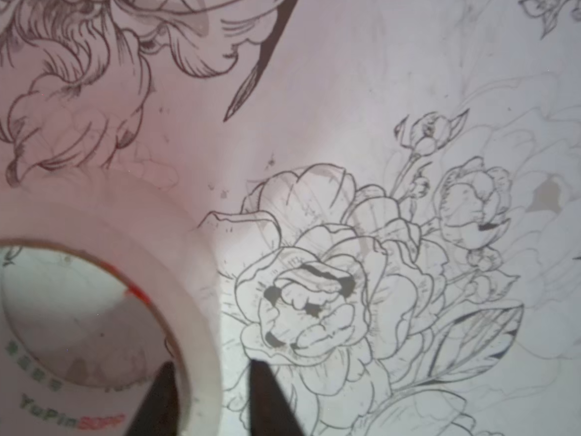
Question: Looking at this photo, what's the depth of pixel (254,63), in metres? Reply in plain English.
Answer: From the viewpoint of this photo, pixel (254,63) is 0.111 m away.

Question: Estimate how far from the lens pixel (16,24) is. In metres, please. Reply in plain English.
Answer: Pixel (16,24) appears at a camera distance of 0.090 m.

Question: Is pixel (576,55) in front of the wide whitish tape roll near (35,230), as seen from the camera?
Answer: no

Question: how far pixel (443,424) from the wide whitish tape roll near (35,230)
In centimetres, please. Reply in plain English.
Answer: Going straight from pixel (443,424) to the wide whitish tape roll near (35,230) covers 17.6 cm.

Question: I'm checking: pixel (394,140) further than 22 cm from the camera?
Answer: no

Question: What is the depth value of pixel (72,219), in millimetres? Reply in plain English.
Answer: Pixel (72,219) sits 70 mm from the camera.

